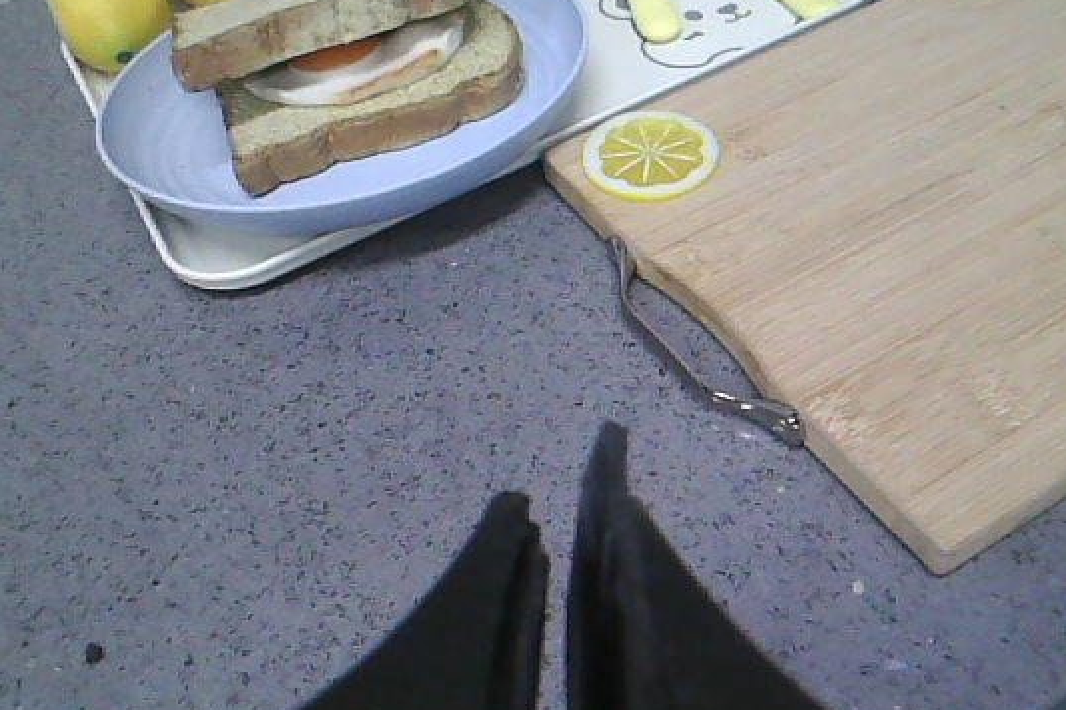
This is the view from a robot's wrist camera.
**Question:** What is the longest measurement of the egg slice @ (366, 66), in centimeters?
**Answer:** 9.2 centimeters

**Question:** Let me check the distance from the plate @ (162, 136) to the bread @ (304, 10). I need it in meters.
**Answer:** 0.107 meters

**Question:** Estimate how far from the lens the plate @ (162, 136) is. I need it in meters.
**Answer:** 0.468 meters

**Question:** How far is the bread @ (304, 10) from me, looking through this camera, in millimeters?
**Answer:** 414 millimeters

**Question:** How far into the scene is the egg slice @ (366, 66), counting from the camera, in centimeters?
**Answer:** 43.6 centimeters

